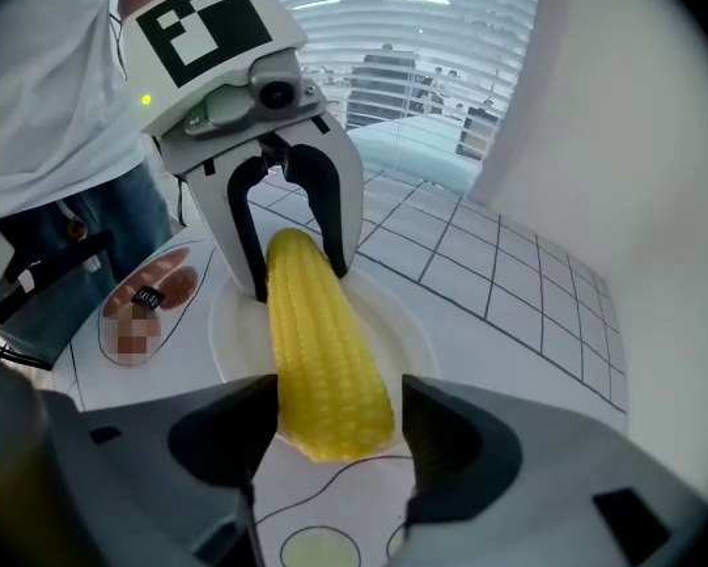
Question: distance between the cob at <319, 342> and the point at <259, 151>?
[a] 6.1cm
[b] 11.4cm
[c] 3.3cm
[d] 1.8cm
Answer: [b]

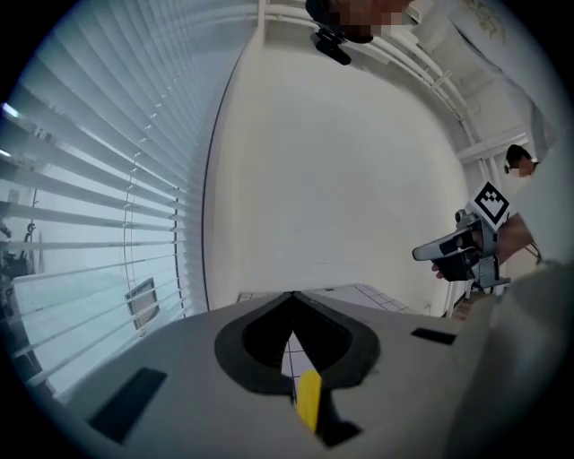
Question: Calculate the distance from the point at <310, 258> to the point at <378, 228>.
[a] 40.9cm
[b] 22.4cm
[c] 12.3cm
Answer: [a]

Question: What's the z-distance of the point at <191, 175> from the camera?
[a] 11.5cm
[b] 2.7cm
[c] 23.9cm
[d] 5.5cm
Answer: [c]

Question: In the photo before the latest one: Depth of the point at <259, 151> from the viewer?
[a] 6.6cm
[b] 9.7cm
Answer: [b]

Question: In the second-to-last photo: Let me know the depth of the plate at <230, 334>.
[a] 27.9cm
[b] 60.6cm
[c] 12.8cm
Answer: [c]

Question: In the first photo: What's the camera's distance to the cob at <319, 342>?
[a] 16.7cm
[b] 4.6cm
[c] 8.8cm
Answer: [c]

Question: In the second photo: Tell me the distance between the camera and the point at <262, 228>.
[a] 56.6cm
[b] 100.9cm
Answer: [a]

